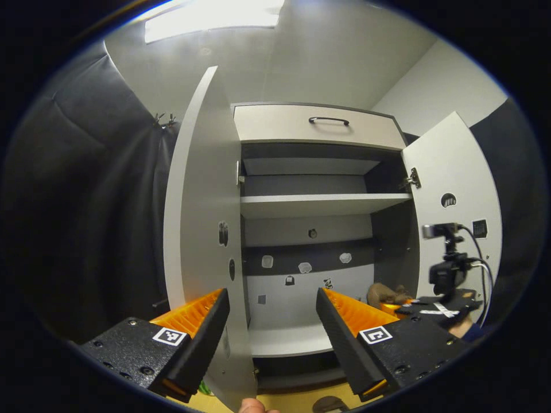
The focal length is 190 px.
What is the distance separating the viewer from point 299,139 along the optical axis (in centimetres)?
41.6

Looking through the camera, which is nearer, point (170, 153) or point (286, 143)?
point (286, 143)

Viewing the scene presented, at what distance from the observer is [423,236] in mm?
351

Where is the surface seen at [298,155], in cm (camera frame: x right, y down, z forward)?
(6.5, -16.2, 49.0)

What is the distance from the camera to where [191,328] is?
7.7 centimetres

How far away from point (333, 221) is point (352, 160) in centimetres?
23.9

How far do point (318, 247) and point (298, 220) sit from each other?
0.410 feet

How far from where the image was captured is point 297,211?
50.8 cm

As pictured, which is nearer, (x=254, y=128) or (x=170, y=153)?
(x=254, y=128)

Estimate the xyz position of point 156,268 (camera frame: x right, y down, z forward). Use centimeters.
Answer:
(-49.1, 28.8, 60.3)

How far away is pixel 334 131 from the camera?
429 millimetres

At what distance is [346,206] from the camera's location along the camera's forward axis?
47.2 cm

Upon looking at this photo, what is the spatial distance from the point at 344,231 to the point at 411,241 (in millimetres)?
246

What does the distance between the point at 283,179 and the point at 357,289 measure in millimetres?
541

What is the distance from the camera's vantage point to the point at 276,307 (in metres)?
0.56

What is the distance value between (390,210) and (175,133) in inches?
37.66

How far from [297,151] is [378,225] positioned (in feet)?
1.34

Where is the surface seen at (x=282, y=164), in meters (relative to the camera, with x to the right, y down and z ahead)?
(0.020, -0.147, 0.548)

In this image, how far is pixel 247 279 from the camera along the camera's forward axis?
56.8cm

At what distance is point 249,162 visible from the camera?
1.716 feet
